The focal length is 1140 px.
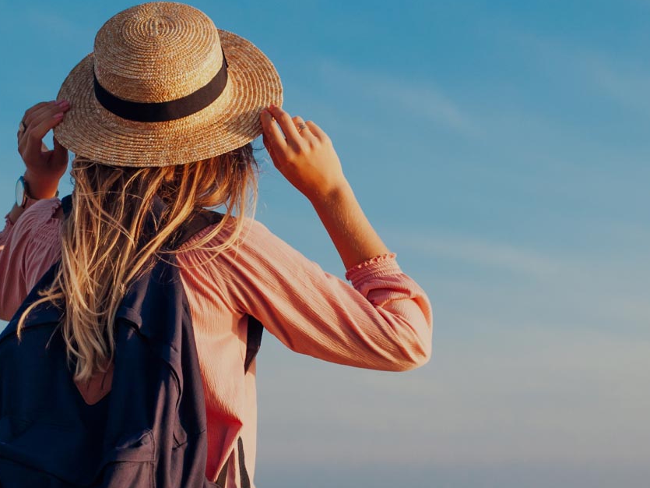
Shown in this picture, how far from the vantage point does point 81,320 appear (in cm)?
212

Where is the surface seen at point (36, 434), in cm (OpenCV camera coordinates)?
(-52, 35, 212)

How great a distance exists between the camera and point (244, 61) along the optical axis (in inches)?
102

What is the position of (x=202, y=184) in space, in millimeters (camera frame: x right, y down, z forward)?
(-256, -124, 2439)

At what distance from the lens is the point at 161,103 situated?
243cm

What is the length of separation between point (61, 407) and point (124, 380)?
0.14m

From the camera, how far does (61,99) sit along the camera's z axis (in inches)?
109

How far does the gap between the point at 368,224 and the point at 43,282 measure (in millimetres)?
682

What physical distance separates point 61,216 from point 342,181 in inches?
24.5

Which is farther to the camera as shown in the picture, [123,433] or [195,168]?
[195,168]

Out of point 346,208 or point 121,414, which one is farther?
point 346,208

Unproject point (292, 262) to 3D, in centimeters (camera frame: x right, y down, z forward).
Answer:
(-6, 4, 228)

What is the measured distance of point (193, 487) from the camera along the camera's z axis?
6.83 ft

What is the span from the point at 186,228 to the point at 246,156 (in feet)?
0.84

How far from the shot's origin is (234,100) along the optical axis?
2.51m

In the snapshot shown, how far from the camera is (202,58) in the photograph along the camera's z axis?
96.8 inches

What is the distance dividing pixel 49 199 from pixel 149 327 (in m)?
0.69

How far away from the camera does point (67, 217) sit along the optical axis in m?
2.41

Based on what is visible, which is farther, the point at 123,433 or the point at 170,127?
the point at 170,127

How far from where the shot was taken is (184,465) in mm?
2076

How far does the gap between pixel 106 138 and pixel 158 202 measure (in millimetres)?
203
